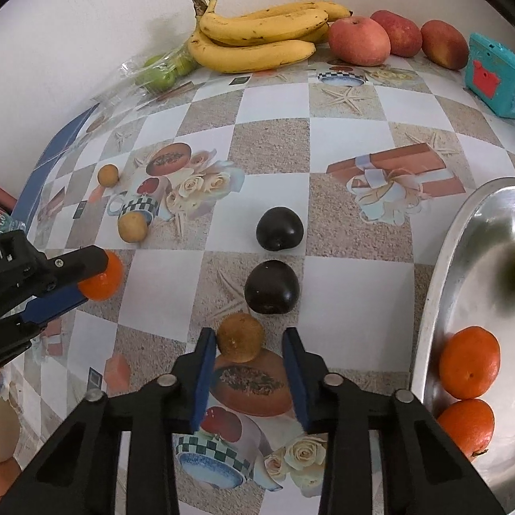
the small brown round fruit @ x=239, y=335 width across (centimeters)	2.4
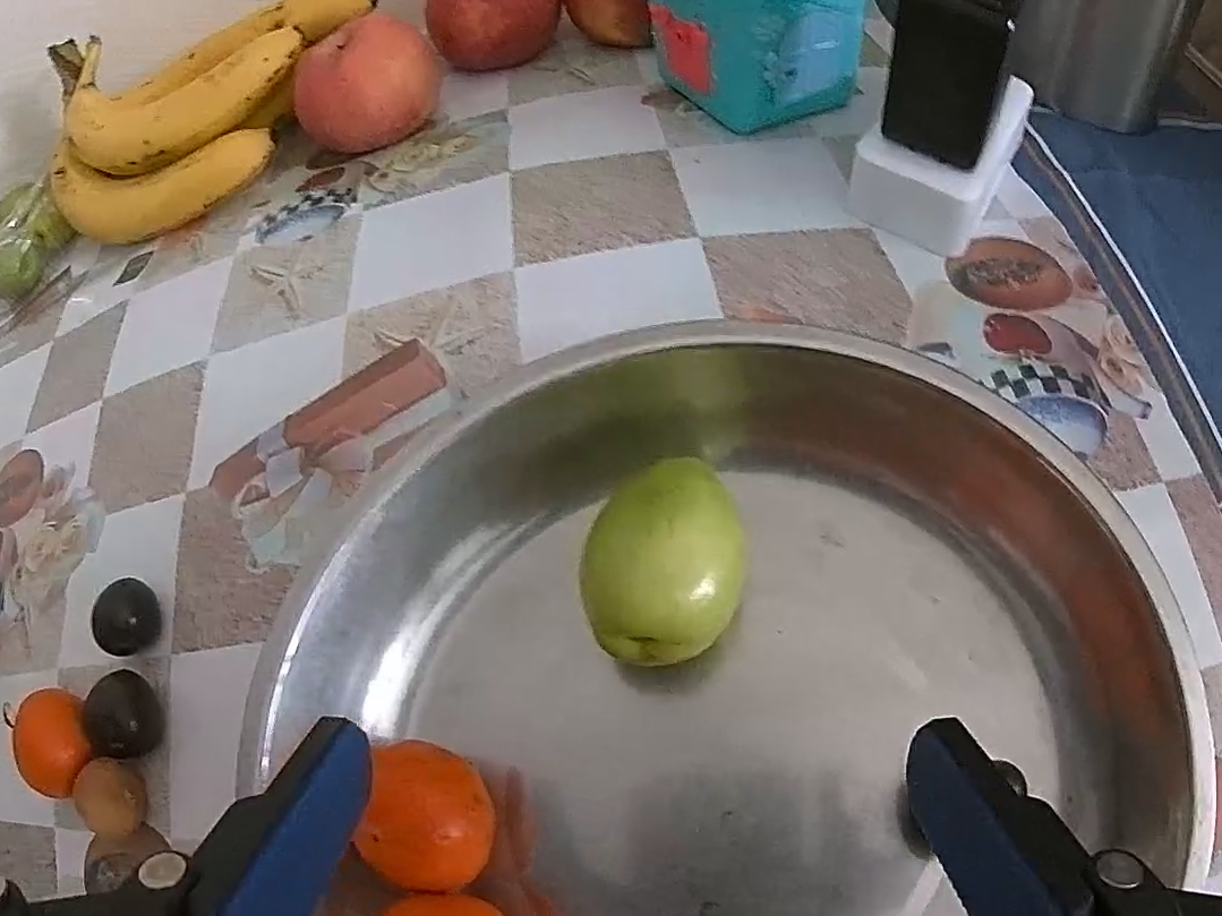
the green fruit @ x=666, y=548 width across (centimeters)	3.8
